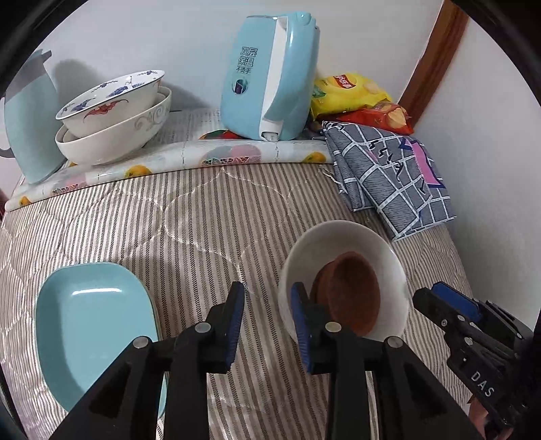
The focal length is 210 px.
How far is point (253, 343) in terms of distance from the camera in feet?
0.553

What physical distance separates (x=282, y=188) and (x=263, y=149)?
58mm

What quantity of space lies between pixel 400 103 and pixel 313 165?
434 millimetres

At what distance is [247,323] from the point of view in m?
0.177

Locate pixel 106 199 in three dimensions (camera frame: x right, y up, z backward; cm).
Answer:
(-20.7, 4.6, -20.6)

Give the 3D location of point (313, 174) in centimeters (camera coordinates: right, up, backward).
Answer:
(6.8, 8.9, -29.3)

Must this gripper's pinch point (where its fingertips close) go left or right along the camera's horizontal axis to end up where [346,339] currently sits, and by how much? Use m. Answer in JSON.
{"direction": "right", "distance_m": 0.030}

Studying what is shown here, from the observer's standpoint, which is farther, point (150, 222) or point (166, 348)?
point (150, 222)

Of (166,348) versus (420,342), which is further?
(420,342)

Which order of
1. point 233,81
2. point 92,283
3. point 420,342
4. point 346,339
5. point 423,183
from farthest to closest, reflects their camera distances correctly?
point 423,183 > point 233,81 > point 420,342 > point 92,283 > point 346,339

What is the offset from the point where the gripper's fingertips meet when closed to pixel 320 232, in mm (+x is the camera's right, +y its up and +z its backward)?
(44, 37, -38)

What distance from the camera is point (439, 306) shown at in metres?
0.105

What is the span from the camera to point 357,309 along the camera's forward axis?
16.0 centimetres

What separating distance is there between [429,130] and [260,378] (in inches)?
26.12

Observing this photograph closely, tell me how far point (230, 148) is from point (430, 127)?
1.808ft

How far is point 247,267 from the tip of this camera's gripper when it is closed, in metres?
0.076

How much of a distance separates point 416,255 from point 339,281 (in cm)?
19.3

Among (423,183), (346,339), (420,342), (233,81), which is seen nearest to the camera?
(346,339)

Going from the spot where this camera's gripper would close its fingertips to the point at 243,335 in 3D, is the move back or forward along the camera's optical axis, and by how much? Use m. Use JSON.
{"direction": "forward", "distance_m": 0.040}

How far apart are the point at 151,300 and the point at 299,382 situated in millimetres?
146

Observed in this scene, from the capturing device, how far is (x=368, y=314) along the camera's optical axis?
15.4cm

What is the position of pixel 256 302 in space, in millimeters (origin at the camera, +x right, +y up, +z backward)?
(-10, -63, -188)

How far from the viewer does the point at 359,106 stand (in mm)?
308

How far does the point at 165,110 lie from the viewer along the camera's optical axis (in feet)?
0.724

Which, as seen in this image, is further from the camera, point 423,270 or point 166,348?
point 423,270

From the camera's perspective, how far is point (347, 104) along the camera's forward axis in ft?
1.006

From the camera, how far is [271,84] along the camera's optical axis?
0.692ft
